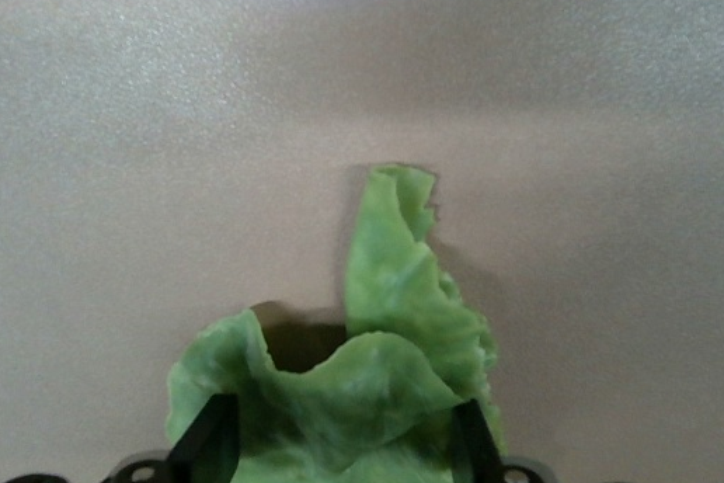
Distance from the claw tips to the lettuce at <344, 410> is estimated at 0.03 meters.
